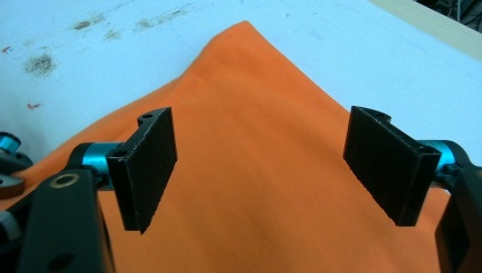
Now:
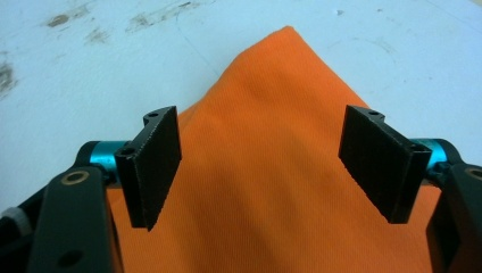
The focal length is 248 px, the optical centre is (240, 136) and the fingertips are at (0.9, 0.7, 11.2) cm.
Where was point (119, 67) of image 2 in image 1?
[130, 54]
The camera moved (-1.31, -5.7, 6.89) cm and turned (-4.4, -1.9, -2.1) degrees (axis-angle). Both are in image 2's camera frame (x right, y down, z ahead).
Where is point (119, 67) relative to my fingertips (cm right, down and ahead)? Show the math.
Match in image 1: (130, 54)
Lens distortion: small
Corrected for the turn = (130, 54) rotated by (4.4, 1.9, 2.1) degrees = (140, 30)
Shift in y = 30 − 67 = -37 px
Pixels from centre = 30 − 136 = -106 px
Depth = (focal length × move down − pixels from centre × move ahead) ÷ shift = (248 × (-5.7) − (-106) × 6.89) ÷ (-37) = (-1413.6 − (-730.34)) ÷ (-37) = -683.26 ÷ (-37) = 18.5 cm
Right of the camera = (x − centre x) × depth ÷ focal length = (119 − 240) × 18.5 ÷ 248 = -9.0 cm
Down from the camera = (y − centre y) × depth ÷ focal length = (67 − 136) × 18.5 ÷ 248 = -5.1 cm
Offset = (right, down, depth) − fingertips = (-9.0, -5.1, 18.5) − (0.9, 0.7, 11.2) = (-9.9, -5.8, 7.3) cm
Between the fingers? no
